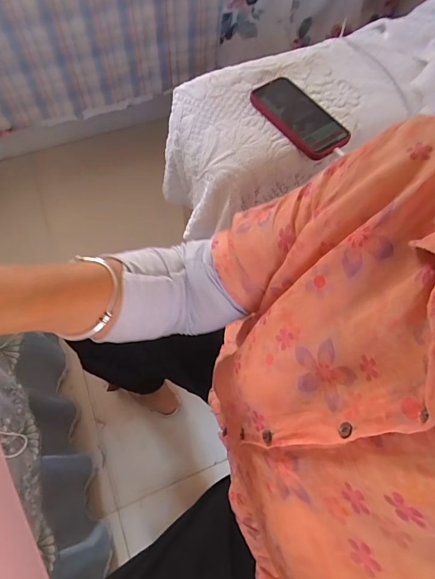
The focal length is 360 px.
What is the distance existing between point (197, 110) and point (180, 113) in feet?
0.130

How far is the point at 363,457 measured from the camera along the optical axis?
0.689 feet

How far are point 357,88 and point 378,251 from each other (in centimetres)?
52.6

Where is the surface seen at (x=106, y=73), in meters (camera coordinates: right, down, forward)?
(-0.291, -0.569, 0.950)

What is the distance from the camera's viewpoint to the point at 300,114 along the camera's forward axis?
57.6 cm

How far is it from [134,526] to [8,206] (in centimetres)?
136.6

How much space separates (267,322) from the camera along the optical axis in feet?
0.909

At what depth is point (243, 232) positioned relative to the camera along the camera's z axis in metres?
0.295

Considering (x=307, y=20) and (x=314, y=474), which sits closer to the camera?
(x=314, y=474)

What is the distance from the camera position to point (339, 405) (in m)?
0.237

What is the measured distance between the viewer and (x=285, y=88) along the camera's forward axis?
0.611 metres

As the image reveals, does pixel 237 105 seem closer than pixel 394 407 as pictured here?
No

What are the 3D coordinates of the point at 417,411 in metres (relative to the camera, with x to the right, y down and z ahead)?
(0.103, 0.063, 0.187)

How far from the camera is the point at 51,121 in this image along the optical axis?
1018mm

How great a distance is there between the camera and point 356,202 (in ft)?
0.734

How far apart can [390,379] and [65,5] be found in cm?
98.1

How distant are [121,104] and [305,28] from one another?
0.596 metres

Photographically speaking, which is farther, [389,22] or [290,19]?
[290,19]

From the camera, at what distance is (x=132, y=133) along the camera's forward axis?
4.885 feet

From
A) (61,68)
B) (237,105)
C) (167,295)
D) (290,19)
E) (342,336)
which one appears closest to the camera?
(342,336)

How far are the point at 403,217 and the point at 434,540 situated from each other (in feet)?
0.551

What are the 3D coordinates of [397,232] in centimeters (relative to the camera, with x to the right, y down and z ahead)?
(10.6, -3.4, 21.2)

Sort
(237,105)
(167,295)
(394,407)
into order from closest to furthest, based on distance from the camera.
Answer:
(394,407) → (167,295) → (237,105)
